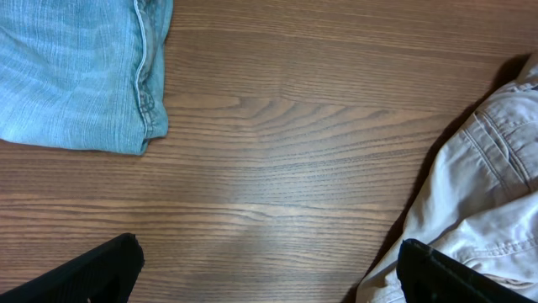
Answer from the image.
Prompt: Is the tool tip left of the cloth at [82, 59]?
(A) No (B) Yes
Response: (A)

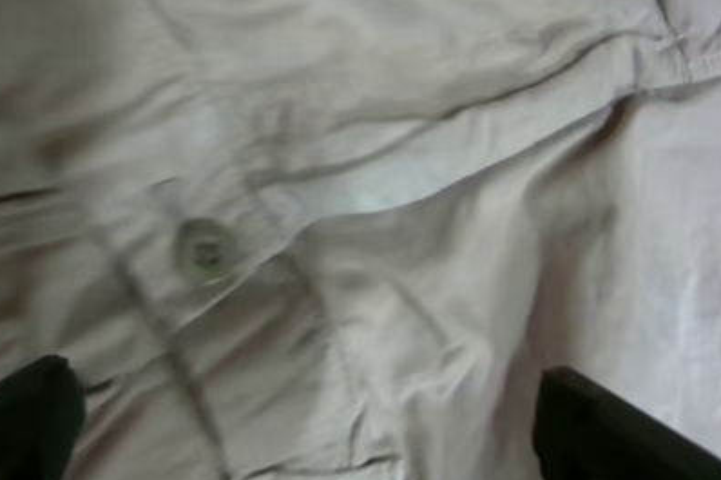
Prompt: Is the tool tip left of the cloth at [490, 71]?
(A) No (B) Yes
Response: (B)

